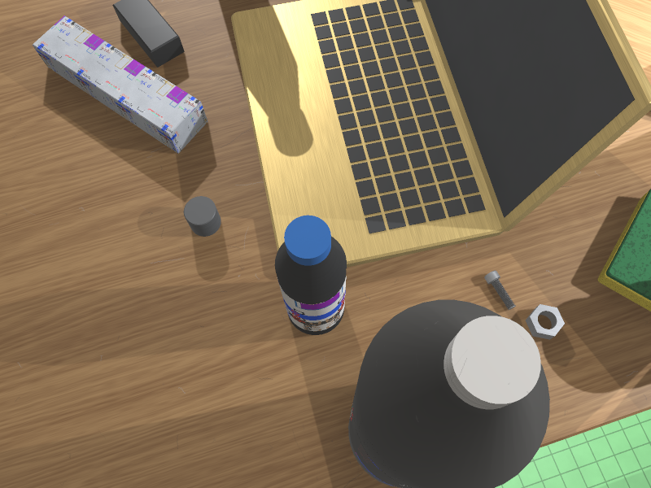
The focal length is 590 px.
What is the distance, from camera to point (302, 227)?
38.0 cm

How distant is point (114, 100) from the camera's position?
1.898 feet

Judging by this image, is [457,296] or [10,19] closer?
[457,296]

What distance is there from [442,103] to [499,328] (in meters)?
0.427

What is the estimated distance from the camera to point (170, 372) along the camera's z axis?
0.510 metres

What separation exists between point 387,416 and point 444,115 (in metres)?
0.400

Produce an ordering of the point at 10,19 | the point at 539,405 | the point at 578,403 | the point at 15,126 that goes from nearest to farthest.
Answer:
1. the point at 539,405
2. the point at 578,403
3. the point at 15,126
4. the point at 10,19

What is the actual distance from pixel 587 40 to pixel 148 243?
404 millimetres

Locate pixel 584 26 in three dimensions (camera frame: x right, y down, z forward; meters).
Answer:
(0.184, -0.154, 0.420)

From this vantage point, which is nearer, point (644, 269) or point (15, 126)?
point (644, 269)

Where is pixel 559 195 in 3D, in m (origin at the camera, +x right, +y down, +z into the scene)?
(0.224, -0.046, 0.567)

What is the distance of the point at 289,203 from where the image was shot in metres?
0.555

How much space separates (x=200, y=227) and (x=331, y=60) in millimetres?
226

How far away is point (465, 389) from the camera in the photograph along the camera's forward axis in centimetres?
19.7

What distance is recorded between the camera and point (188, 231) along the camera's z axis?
559 millimetres

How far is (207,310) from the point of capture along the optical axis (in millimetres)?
530

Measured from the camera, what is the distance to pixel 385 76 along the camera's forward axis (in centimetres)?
60.6
